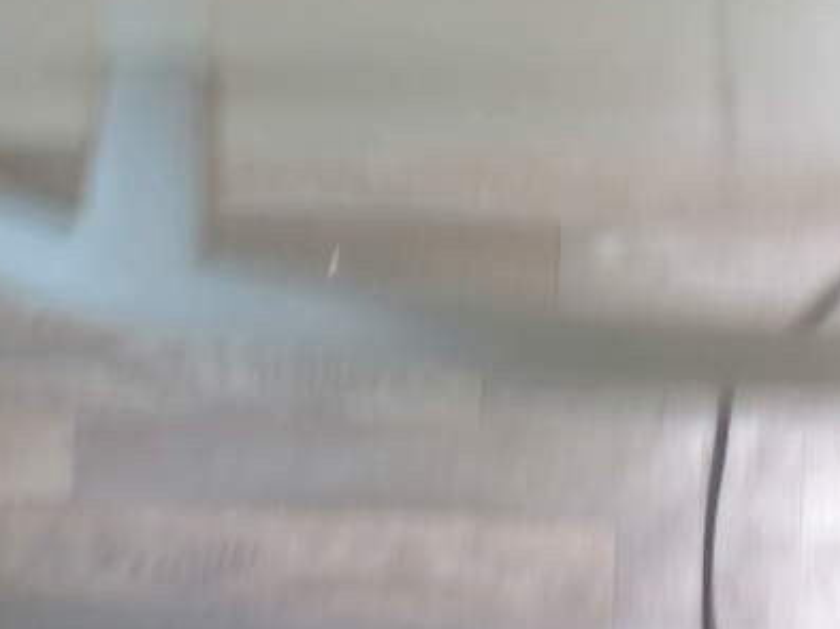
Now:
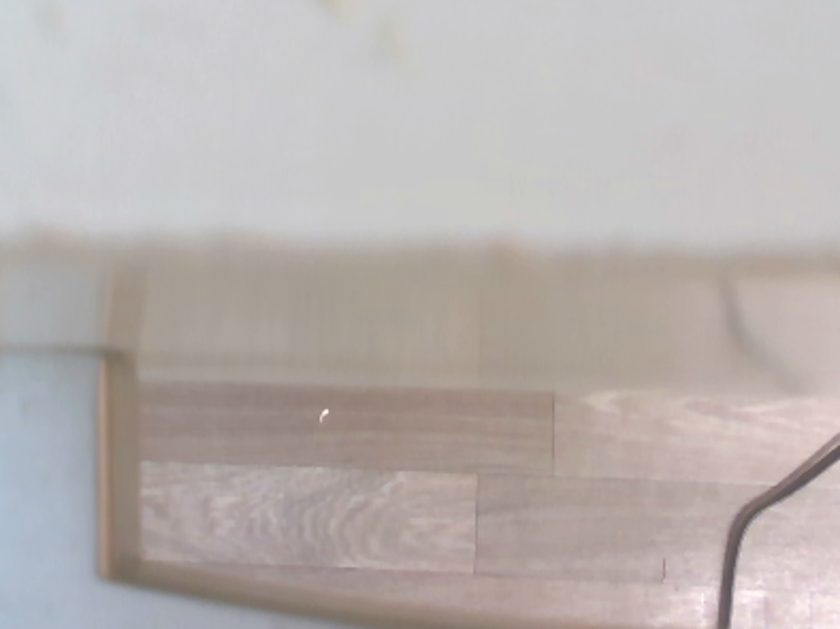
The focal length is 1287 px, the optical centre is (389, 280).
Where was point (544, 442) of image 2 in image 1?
[548, 296]
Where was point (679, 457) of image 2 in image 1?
[679, 310]
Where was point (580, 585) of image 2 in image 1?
[581, 432]
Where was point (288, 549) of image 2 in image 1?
[299, 398]
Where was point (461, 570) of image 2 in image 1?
[466, 418]
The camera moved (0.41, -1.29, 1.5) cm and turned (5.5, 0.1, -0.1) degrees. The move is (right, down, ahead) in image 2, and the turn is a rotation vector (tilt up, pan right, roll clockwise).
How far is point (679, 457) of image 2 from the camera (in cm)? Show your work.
Match in image 1: (679, 310)
Lens distortion: small
Corrected for the turn = (679, 310) rotated by (-5.5, -0.1, 0.1) degrees = (678, 435)
Shift in y = 435 - 457 = -22 px
Pixels from centre = 435 - 280 = 155 px
Depth = (focal length × move down - pixels from centre × move ahead) / shift = (1287 × (-1.29) - 155 × 1.5) / (-22) = (-1660.23 - 232.5) / (-22) = -1892.73 / (-22) = 86.0 cm
